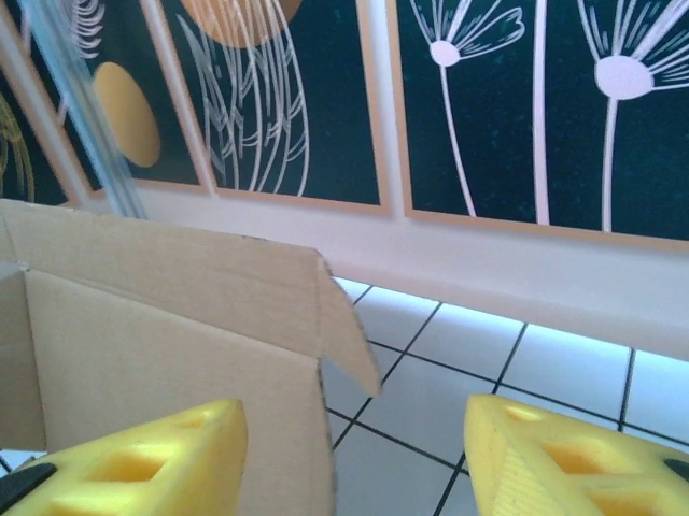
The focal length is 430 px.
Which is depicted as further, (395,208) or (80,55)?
(80,55)

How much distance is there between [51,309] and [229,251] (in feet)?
0.649

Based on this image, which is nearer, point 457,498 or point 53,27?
point 457,498

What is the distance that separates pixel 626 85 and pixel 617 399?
0.260 meters

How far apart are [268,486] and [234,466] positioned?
134 mm

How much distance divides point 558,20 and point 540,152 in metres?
0.106

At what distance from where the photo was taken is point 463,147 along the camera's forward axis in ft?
1.407

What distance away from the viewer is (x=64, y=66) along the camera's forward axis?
2.365ft

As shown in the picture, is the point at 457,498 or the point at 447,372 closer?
the point at 457,498

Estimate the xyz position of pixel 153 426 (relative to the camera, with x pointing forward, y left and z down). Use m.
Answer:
(0.077, 0.035, 0.030)

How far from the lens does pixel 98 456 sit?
6.7 cm

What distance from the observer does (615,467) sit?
64 millimetres

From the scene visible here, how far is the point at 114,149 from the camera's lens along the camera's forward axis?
798 millimetres

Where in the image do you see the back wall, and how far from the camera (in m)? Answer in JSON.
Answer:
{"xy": [484, 108], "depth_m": 0.398}

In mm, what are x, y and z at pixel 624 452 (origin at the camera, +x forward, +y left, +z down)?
(64, -43, 29)

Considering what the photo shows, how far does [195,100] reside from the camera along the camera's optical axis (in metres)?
0.618

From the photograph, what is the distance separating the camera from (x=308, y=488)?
185mm

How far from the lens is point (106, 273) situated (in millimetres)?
247
